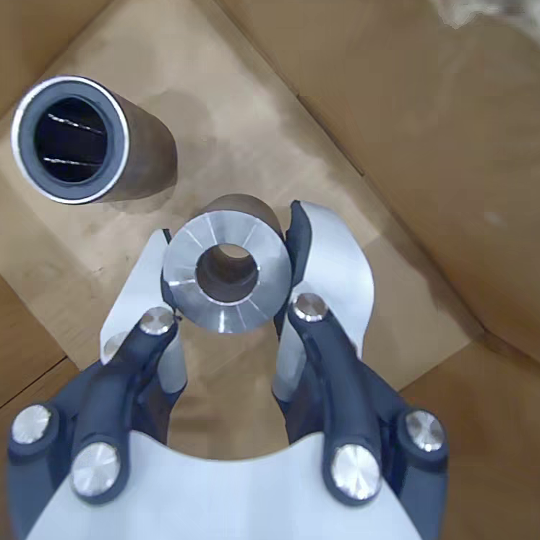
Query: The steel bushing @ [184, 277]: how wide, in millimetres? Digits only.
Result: 36
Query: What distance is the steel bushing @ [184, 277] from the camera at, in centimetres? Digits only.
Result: 9.8
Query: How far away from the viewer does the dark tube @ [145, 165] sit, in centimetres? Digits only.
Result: 15.6
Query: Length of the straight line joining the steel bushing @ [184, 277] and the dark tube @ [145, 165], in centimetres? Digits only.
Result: 7.8
